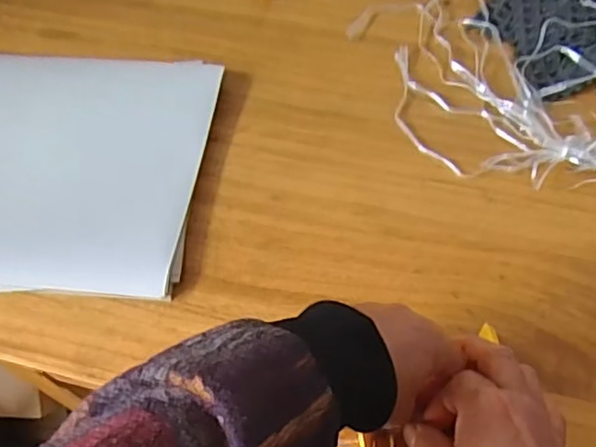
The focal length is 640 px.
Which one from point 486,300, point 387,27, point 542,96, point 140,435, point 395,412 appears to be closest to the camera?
point 140,435

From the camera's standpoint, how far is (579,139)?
0.49m

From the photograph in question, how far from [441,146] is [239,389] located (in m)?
0.33

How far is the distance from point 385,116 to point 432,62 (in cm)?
6.2

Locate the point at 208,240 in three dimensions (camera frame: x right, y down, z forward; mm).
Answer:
(-67, 15, 496)

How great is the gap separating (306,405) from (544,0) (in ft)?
1.51

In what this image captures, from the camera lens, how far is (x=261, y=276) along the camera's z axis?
47.4 centimetres

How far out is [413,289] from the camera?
0.46m

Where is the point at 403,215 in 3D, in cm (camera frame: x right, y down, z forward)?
(8.2, -0.4, 49.3)

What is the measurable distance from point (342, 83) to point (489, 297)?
229 mm

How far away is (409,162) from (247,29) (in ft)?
0.65

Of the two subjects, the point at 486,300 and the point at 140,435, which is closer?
the point at 140,435

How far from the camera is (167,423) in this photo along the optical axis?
243 millimetres

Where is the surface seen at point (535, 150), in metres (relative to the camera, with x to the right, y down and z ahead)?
(0.183, -0.054, 0.497)

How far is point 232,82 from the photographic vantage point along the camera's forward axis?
1.885 feet

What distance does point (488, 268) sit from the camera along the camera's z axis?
45.9 cm

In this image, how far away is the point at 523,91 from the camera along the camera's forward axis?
0.52 meters

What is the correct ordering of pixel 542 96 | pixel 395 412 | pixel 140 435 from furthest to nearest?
1. pixel 542 96
2. pixel 395 412
3. pixel 140 435

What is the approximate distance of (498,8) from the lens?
585mm

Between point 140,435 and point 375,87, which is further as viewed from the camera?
point 375,87

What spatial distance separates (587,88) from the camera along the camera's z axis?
52.1 cm

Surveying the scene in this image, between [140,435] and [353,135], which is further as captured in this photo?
[353,135]

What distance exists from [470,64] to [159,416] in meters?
0.42
